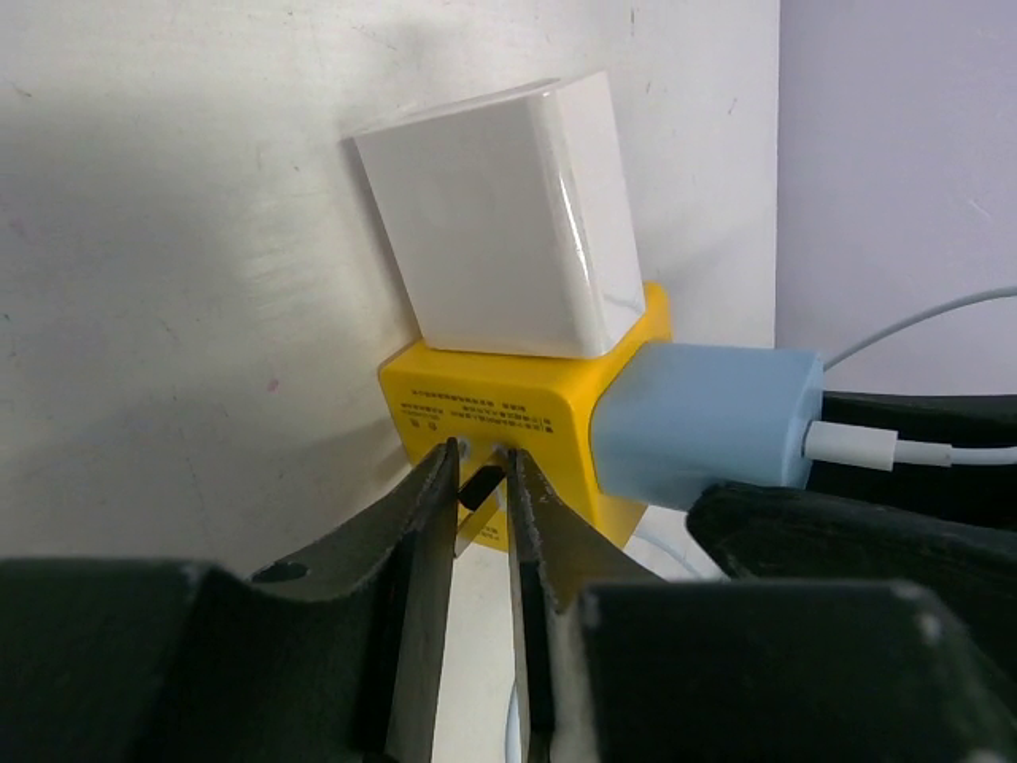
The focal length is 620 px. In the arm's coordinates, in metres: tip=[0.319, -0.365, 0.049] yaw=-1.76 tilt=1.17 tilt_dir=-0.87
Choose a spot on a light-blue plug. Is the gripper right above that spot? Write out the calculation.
Light-blue plug: at (707, 420)
Going straight down, the gripper lands at: (377, 443)
Gap right in the picture ≈ 0.013 m
Gap up in the picture ≈ 0.013 m
Picture right, in the arm's axes = (cos(yaw), sin(yaw)) = (cos(-1.76), sin(-1.76)) = (-0.188, -0.982)
Picture up, in the arm's axes = (-sin(yaw), cos(yaw)) = (0.982, -0.188)
Move = gap right × picture right + gap up × picture up = 0.013 × (-0.188, -0.982) + 0.013 × (0.982, -0.188) = (0.010, -0.015) m
New position = tip + move = (0.319, -0.365) + (0.010, -0.015) = (0.329, -0.380) m
Distance to move = √(0.010² + (-0.015)²) = 0.018 m
Lined up (within 0.02 m)? 0.018 < 0.02, so yes
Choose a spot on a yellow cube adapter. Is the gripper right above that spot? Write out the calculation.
Yellow cube adapter: at (494, 420)
Going straight down, the gripper lands at: (377, 443)
Gap right in the picture ≈ 0.004 m
Gap up in the picture ≈ 0.009 m
Picture right, in the arm's axes = (cos(yaw), sin(yaw)) = (cos(-1.76), sin(-1.76)) = (-0.188, -0.982)
Picture up, in the arm's axes = (-sin(yaw), cos(yaw)) = (0.982, -0.188)
Move = gap right × picture right + gap up × picture up = 0.004 × (-0.188, -0.982) + 0.009 × (0.982, -0.188) = (0.008, -0.006) m
New position = tip + move = (0.319, -0.365) + (0.008, -0.006) = (0.327, -0.371) m
Distance to move = √(0.008² + (-0.006)²) = 0.010 m
Lined up (within 0.02 m)? 0.010 < 0.02, so yes
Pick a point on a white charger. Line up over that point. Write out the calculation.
White charger: at (501, 215)
Going straight down, the gripper lands at: (377, 443)
Gap right in the picture ≈ -0.008 m, after correcting for the viewing angle (in raw pixels, the point is right of the landing spot)
Gap up in the picture ≈ 0.056 m
Picture right, in the arm's axes = (cos(yaw), sin(yaw)) = (cos(-1.76), sin(-1.76)) = (-0.188, -0.982)
Picture up, in the arm's axes = (-sin(yaw), cos(yaw)) = (0.982, -0.188)
Move = gap right × picture right + gap up × picture up = -0.008 × (-0.188, -0.982) + 0.056 × (0.982, -0.188) = (0.056, -0.003) m
New position = tip + move = (0.319, -0.365) + (0.056, -0.003) = (0.375, -0.368) m
Distance to move = √(0.056² + (-0.003)²) = 0.056 m
Lined up to begin with (within 0.02 m)? 0.056 ≥ 0.02, so no
